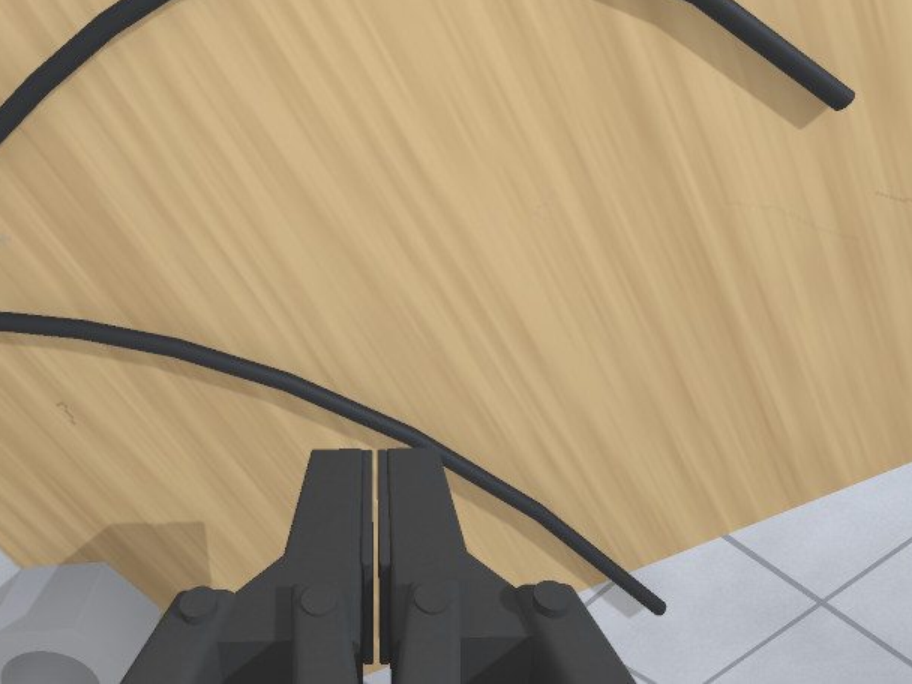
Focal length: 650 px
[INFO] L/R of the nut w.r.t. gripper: left
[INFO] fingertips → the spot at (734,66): 11 cm
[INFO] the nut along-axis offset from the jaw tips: 2 cm
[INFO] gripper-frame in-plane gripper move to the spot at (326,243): left: 1 cm; up: 4 cm
